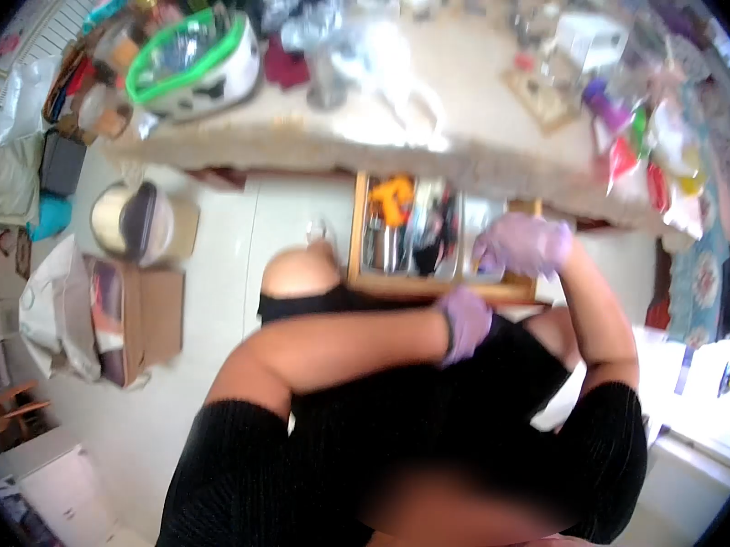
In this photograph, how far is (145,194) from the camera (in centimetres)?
51.5

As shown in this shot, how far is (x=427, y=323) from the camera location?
29.8cm

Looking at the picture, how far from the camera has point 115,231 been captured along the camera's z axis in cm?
47.6

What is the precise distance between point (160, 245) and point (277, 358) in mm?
616

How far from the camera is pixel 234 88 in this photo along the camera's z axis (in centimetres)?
26.1

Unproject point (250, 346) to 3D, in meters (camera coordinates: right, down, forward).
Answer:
(-0.124, 0.080, 0.282)

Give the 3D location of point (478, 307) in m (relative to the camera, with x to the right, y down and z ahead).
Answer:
(0.149, 0.045, 0.347)

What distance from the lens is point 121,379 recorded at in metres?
0.486

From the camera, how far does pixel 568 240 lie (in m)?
0.255

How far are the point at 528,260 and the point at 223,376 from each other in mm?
362

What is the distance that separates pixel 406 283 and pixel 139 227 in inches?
25.67

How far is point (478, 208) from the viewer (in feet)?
1.976

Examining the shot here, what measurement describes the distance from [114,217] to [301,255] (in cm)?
53.9

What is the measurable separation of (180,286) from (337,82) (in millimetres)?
820

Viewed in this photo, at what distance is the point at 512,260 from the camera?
1.021ft

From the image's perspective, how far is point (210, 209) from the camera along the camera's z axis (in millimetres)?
814

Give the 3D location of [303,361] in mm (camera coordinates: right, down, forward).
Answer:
(-64, 92, 280)

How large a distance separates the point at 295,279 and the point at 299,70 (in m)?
0.282
